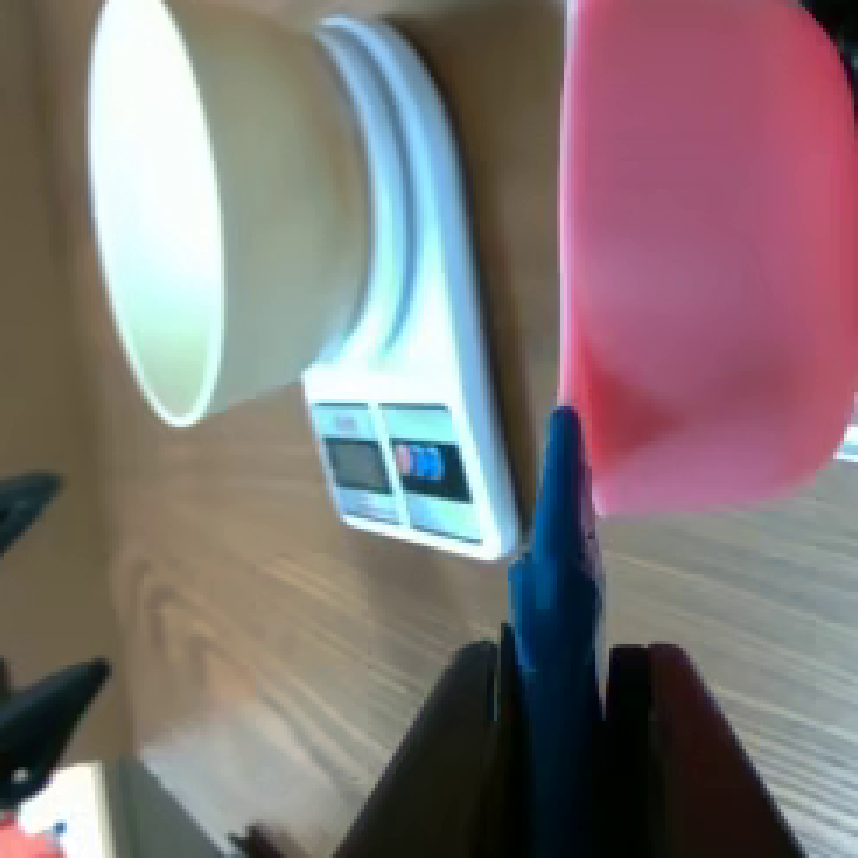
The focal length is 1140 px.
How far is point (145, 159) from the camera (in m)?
0.495
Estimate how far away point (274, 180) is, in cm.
37.8
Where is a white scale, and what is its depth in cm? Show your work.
Pixel: (400, 397)
Endpoints: (339, 17), (425, 543)
Size in pixels = √((425 - 339)² + (543 - 17)²) = 533 px
Physical size ≈ 21.5 cm
Depth = focal length · physical size / size in pixels = 1140 · 21.5 / 533 = 46.0 cm
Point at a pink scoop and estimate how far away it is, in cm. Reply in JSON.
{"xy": [712, 183], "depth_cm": 12.8}
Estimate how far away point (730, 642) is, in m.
0.341
